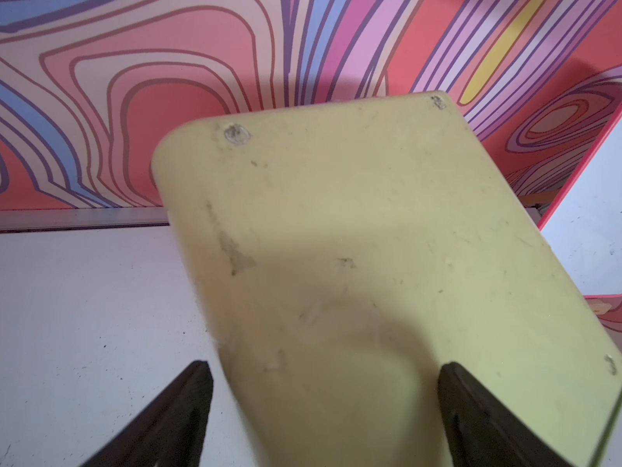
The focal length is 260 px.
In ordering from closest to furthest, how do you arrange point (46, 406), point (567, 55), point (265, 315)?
point (265, 315) → point (46, 406) → point (567, 55)

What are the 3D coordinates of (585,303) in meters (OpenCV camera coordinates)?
(0.155, 0.037, 0.135)

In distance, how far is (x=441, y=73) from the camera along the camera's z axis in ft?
0.848

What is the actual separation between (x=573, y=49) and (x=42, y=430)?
0.604m

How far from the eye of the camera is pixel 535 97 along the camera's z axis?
0.313 metres

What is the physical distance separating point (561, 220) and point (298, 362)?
363mm

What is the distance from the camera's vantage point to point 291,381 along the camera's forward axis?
8.5 cm

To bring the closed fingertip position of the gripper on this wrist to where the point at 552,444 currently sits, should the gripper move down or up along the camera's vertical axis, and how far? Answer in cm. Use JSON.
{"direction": "down", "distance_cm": 3.3}

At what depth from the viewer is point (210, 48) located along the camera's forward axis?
20.2 cm

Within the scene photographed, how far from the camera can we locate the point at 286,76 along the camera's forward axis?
0.231m

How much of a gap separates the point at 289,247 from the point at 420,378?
67mm

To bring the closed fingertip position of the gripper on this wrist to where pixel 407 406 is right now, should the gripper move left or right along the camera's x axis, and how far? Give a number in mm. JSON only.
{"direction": "right", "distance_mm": 27}

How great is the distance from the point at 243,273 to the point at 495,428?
8.3 cm

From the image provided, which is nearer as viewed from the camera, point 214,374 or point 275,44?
point 275,44

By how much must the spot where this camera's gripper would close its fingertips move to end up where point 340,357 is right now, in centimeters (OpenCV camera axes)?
(0.3, -0.9, -0.5)

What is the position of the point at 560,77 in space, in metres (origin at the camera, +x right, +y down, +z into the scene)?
(0.305, -0.178, 0.292)

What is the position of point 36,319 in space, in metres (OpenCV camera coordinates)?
(-0.244, 0.072, 0.254)

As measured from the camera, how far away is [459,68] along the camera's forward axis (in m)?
0.258

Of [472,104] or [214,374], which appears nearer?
[214,374]

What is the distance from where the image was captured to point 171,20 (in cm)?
18.3

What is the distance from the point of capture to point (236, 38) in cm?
19.9

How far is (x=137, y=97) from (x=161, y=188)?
170 millimetres

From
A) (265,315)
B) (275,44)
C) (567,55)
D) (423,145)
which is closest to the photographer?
(265,315)

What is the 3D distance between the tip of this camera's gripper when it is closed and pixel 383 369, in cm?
1.9

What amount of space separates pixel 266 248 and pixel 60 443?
27.0 cm

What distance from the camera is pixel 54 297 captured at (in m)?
0.264

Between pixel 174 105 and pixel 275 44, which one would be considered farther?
pixel 174 105
